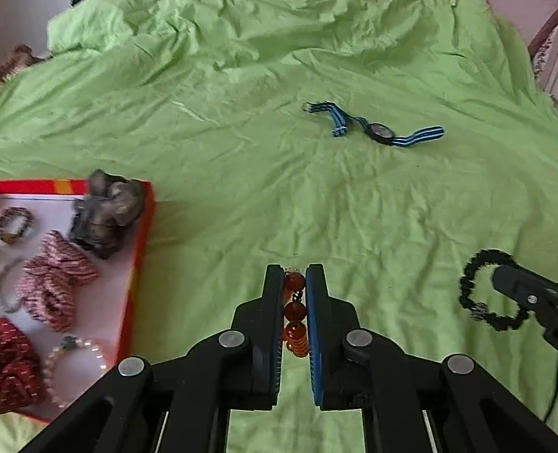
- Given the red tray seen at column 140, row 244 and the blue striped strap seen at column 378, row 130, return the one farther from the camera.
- The blue striped strap.
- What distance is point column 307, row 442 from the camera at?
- 21 centimetres.
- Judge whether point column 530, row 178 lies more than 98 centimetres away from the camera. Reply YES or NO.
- NO.
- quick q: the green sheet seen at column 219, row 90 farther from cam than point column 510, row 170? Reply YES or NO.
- YES.
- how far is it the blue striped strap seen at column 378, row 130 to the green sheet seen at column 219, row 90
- 27 centimetres.
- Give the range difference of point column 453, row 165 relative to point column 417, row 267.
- 11 centimetres.
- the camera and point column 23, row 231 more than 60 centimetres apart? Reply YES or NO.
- NO.
